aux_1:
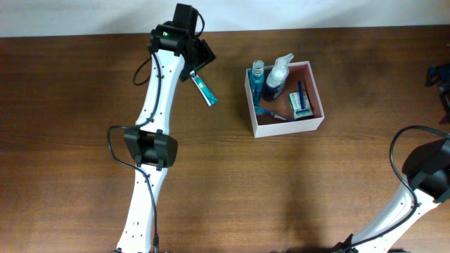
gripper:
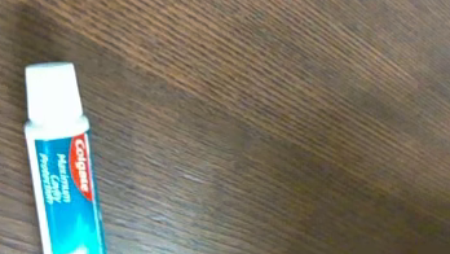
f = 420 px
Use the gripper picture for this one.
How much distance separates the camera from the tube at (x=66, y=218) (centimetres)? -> 14.5 cm
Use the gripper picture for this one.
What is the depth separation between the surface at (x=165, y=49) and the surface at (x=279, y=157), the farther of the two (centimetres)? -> 3.3 cm
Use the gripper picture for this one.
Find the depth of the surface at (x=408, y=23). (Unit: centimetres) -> 22.3 cm
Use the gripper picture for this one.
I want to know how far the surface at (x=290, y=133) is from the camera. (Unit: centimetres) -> 20.2 cm
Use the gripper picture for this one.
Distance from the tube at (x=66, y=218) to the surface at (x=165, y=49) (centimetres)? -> 7.6 cm
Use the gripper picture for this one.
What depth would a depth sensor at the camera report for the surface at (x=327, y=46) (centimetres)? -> 20.3 cm
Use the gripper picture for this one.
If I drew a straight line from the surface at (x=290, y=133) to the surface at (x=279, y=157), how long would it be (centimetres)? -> 1.2 cm
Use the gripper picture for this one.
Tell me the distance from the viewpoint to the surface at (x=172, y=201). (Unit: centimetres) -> 18.1 cm
